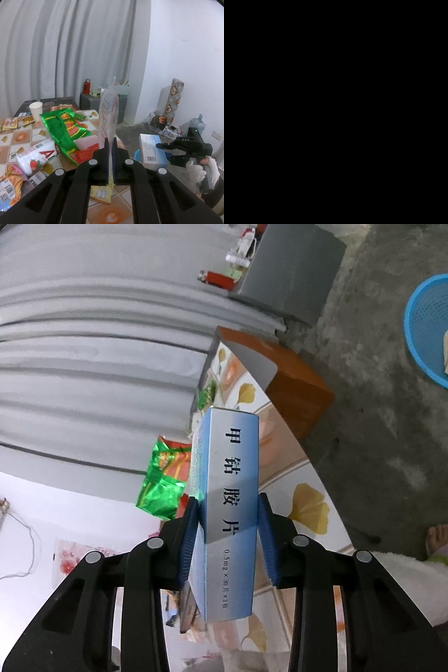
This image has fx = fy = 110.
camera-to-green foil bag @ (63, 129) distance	0.322 m
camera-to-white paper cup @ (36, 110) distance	0.416 m
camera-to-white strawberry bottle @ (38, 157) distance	0.210 m
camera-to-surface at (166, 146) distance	0.280 m
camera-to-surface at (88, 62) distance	1.192 m
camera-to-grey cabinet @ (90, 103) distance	1.122 m
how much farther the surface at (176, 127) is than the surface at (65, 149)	1.131 m
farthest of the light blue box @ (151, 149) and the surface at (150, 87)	The surface at (150, 87)
